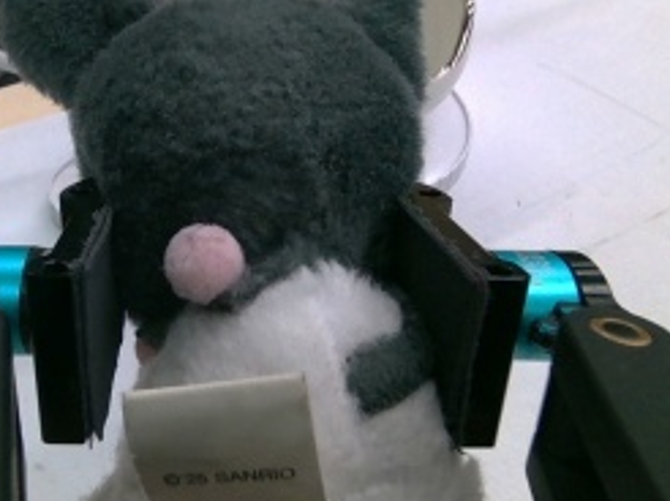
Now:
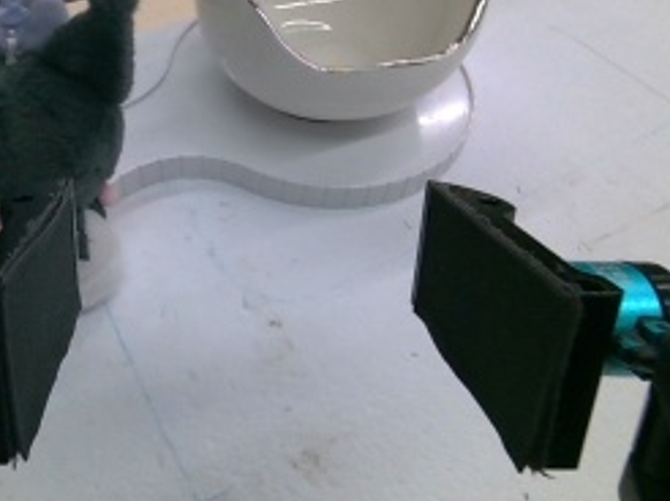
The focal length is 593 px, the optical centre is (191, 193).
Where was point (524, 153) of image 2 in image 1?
[521, 172]
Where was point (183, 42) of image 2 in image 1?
hidden
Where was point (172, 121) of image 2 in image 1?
hidden
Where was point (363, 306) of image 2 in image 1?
hidden
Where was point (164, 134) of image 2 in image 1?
hidden
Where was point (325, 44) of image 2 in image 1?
hidden
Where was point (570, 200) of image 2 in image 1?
[568, 210]
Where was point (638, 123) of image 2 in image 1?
[628, 143]
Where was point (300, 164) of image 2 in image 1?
hidden
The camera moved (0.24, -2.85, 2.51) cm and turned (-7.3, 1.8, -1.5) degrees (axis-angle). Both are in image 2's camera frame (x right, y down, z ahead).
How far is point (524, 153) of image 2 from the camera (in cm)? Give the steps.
Match in image 1: (521, 172)
Lens distortion: small
Corrected for the turn = (521, 172) rotated by (7.3, -1.8, 1.5) degrees = (502, 105)
Parallax in y = 105 - 153 = -48 px
Pixels from centre = 105 - 193 = -88 px
Depth = (focal length · move down - pixels from centre · move ahead) / parallax = (593 · (-2.85) - (-88) · 2.51) / (-48) = (-1690.05 - (-220.88)) / (-48) = -1469.17 / (-48) = 30.6 cm
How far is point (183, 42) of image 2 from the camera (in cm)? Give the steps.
Match in image 1: hidden, so can't triangulate
Depth ≈ 34.7 cm
